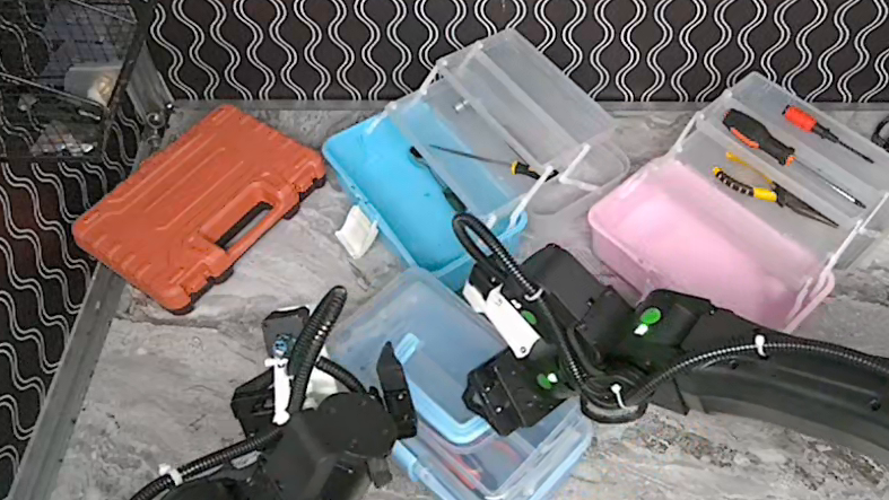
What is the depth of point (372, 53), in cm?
120.4
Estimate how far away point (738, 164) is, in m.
1.03
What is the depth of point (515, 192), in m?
1.02
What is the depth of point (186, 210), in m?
1.04
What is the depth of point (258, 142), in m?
1.11
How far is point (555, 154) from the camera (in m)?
1.02
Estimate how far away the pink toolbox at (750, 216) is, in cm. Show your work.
True size ≈ 26.1 cm
Opposite edges: (671, 140), (830, 292)
Apparent size = sqrt((830 - 671)^2 + (292 - 140)^2) = 220 px
Focal length ≈ 840 px
Distance from the camera = focal length * true size / apparent size = 840 * 26.1 / 220 = 99.7 cm
